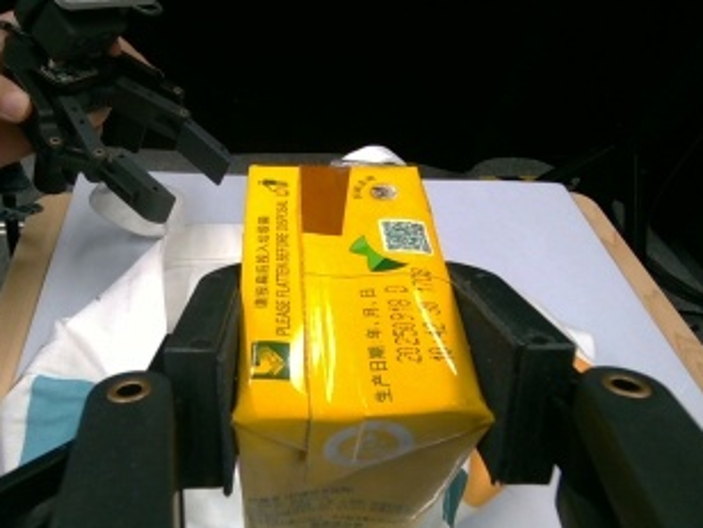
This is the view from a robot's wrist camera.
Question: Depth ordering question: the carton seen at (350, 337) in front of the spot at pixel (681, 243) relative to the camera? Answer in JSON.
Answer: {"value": true}

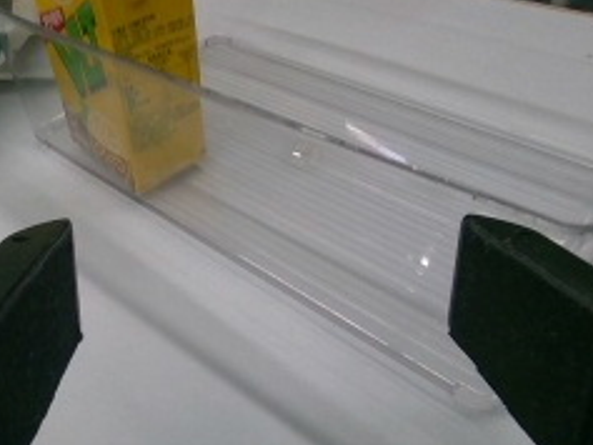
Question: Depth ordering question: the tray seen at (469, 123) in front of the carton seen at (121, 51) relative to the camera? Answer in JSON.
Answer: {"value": false}

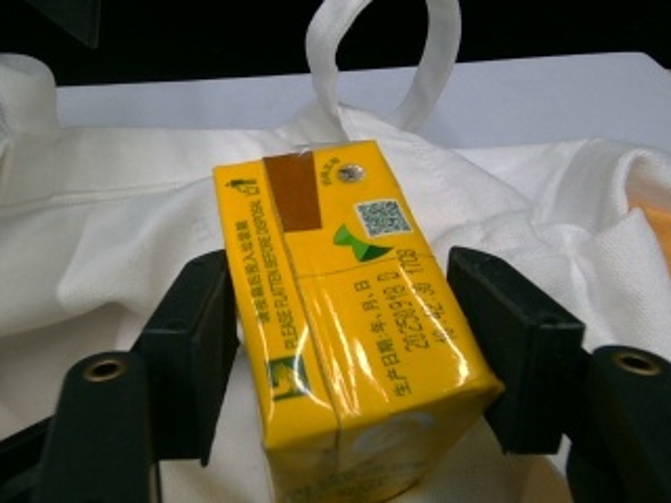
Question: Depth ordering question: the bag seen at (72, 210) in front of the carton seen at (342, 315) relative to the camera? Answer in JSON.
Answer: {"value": false}

